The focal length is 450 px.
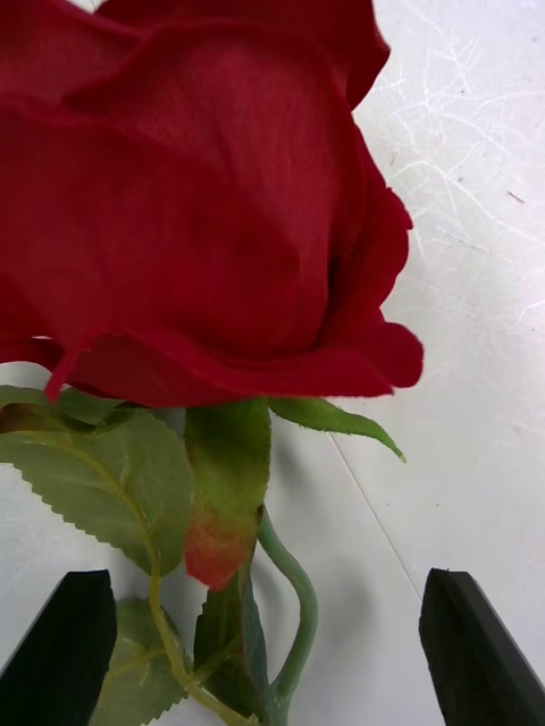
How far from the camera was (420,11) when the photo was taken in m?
0.126

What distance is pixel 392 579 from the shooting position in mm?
127

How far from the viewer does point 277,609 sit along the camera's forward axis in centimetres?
12.1

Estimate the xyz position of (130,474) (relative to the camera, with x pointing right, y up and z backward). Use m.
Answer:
(-0.034, -0.027, -0.108)

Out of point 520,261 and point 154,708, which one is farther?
point 520,261

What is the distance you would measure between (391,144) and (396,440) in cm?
8.4

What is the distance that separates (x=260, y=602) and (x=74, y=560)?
0.050 meters

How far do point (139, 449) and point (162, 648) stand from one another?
0.177 feet

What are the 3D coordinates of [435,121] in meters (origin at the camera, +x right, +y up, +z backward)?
(0.048, 0.070, -0.127)

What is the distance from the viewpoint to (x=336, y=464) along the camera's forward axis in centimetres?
12.3

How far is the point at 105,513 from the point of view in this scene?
10.9 centimetres

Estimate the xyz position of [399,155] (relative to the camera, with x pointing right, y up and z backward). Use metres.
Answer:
(0.037, 0.059, -0.125)

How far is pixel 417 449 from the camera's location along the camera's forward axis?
0.128 meters

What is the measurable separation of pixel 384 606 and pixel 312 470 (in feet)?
0.150

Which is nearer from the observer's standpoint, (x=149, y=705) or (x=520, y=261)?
(x=149, y=705)

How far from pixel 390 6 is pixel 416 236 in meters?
0.065

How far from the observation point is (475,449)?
0.430 ft

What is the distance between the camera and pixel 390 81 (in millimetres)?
125

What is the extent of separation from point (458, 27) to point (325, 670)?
0.620 ft

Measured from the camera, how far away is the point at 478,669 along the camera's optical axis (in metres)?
0.082
